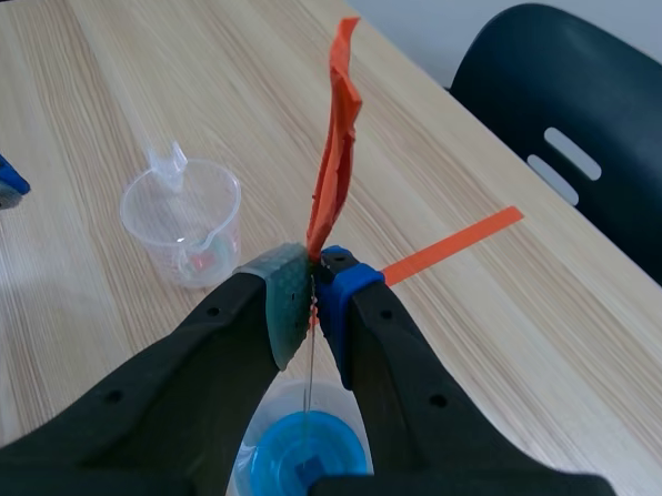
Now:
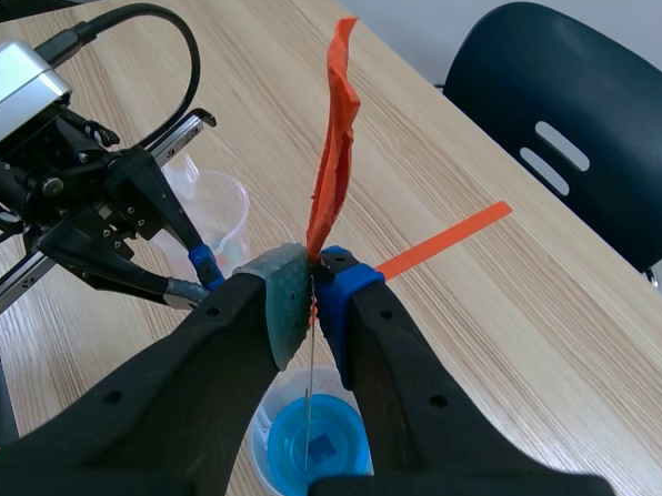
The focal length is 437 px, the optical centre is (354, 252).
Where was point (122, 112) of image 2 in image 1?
[111, 100]
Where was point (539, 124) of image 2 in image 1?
[548, 131]
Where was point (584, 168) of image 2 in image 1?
[595, 177]
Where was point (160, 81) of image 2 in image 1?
[153, 70]
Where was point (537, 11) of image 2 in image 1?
[547, 13]
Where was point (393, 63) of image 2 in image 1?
[399, 62]
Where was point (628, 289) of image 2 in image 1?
[647, 303]
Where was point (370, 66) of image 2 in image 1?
[375, 64]
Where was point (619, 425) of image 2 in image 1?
[642, 453]
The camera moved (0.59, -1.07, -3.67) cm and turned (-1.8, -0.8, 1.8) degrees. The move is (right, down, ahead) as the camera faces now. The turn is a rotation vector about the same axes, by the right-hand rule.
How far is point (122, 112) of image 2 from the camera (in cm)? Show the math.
In image 1: (111, 100)
Lens distortion: small
With the camera's turn undone = (111, 100) rotated by (1.8, 0.8, -1.8) degrees = (111, 93)
Disparity in y = 93 − 112 = -19 px
Pixels from centre = 93 − 252 = -159 px
Depth = (focal length × move down − pixels from centre × move ahead) ÷ disparity = (437 × (-1.07) − (-159) × (-3.67)) ÷ (-19) = (-467.59 − 583.53) ÷ (-19) = -1051.12 ÷ (-19) = 55.3 cm
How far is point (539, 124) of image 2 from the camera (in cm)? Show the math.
In image 1: (548, 131)
Lens distortion: small
With the camera's turn undone = (548, 131) rotated by (1.8, 0.8, -1.8) degrees = (553, 109)
Disparity in y = 109 − 124 = -15 px
Pixels from centre = 109 − 252 = -143 px
Depth = (focal length × move down − pixels from centre × move ahead) ÷ disparity = (437 × (-1.07) − (-143) × (-3.67)) ÷ (-15) = (-467.59 − 524.81) ÷ (-15) = -992.4 ÷ (-15) = 66.2 cm
